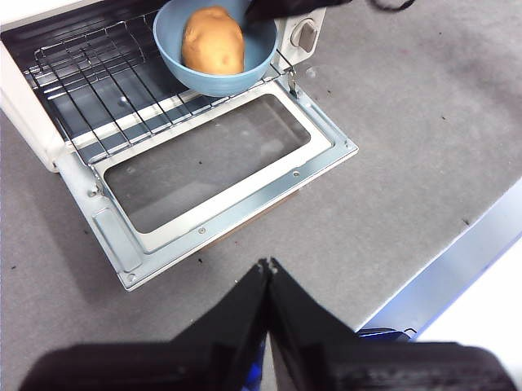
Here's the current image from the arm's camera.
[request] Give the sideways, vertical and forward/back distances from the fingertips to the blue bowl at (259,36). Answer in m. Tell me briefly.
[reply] 0.009 m left, 0.093 m up and 0.339 m forward to get there.
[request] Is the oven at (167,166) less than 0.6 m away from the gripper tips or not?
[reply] Yes.
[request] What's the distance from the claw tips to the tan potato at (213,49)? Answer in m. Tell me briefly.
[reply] Something like 0.298 m.
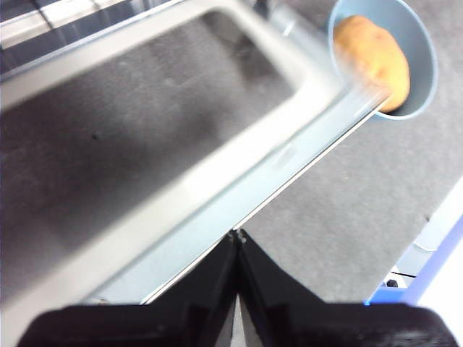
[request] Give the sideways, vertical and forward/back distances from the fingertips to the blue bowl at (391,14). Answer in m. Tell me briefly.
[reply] 0.146 m right, 0.103 m up and 0.242 m forward to get there.
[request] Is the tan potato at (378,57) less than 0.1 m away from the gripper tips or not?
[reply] No.
